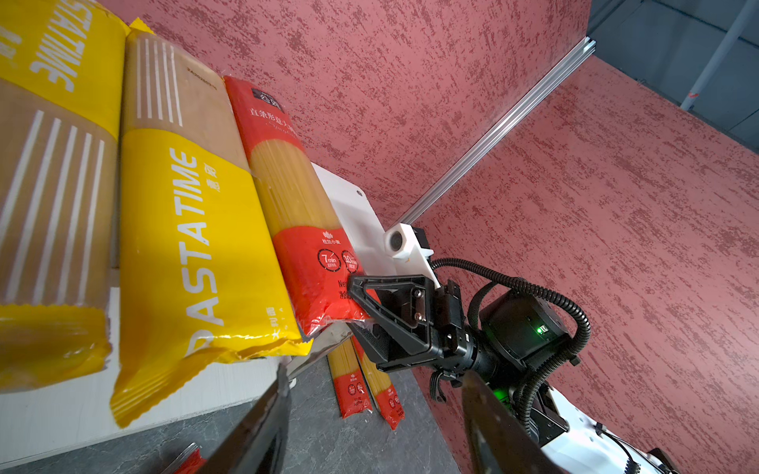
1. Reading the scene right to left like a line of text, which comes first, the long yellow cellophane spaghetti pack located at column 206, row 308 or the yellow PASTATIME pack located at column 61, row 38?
the long yellow cellophane spaghetti pack
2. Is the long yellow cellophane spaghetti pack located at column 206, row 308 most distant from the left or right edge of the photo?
right
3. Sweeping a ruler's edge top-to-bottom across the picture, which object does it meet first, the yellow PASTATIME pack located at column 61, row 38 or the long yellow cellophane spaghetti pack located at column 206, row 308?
the yellow PASTATIME pack
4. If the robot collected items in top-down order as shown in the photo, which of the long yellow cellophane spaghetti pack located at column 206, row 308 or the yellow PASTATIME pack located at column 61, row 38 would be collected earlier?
the yellow PASTATIME pack
